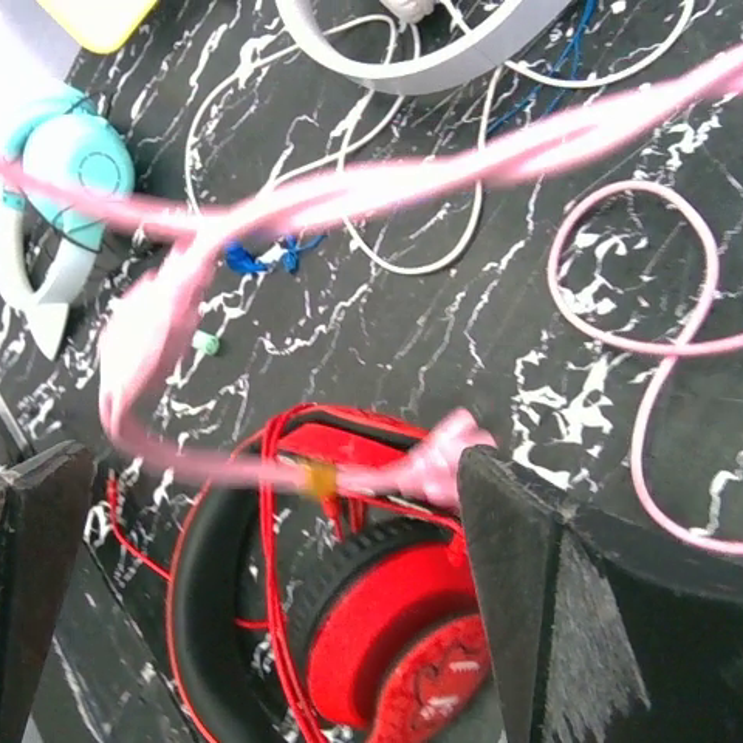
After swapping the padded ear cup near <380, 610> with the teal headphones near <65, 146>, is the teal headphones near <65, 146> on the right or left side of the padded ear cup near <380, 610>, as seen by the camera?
right
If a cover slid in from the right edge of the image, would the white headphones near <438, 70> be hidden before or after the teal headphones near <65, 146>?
before
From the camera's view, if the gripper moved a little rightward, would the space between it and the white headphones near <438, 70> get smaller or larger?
smaller
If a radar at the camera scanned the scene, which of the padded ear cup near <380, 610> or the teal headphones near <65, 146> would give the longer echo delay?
the teal headphones
